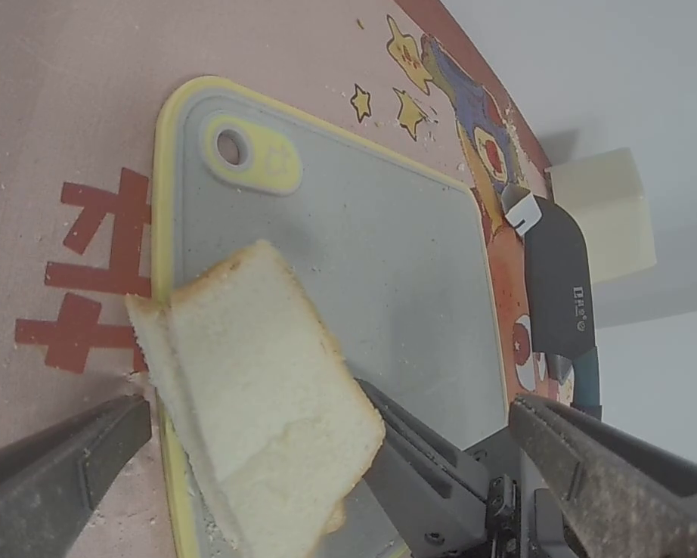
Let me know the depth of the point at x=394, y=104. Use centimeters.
About 23.3 cm

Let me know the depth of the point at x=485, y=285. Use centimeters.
About 29.1 cm

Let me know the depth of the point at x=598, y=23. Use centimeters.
About 39.9 cm

